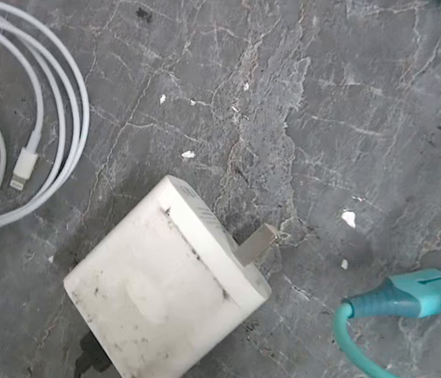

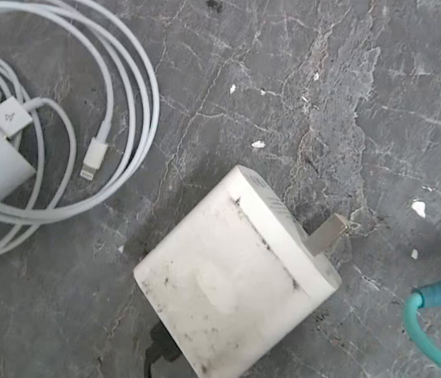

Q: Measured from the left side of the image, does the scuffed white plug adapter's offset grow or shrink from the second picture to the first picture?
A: shrink
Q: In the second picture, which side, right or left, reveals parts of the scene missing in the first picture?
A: left
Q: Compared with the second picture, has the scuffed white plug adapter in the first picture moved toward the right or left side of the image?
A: left
